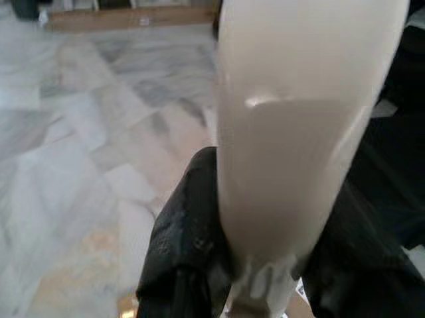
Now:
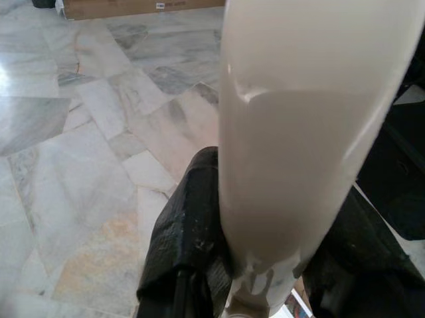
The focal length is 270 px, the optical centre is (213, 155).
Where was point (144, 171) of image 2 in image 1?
[126, 184]
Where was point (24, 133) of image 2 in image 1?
[2, 145]
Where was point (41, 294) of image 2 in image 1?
[15, 311]
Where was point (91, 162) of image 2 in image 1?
[72, 175]
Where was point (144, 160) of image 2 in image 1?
[126, 172]
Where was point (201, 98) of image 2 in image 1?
[183, 111]
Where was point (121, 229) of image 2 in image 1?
[102, 242]
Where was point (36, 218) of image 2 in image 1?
[12, 233]
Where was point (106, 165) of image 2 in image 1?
[87, 177]
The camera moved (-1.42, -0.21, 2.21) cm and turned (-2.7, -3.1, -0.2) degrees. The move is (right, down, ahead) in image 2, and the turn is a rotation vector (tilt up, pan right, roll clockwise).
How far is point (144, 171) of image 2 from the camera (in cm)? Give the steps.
Same point in image 1: (126, 184)
Lens distortion: small
With the camera's turn undone = (126, 184) rotated by (2.7, 3.1, 0.2) degrees = (142, 171)
Disparity in x = 142 - 144 = -2 px, too small to triangulate
Depth by eye: about 94.6 cm
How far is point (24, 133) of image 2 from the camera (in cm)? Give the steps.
Same point in image 1: (2, 145)
Lens distortion: small
With the camera's turn undone = (2, 145) rotated by (2.7, 3.1, 0.2) degrees = (24, 132)
Disparity in y = 132 - 133 = -1 px, too small to triangulate
Depth by eye: about 101.2 cm
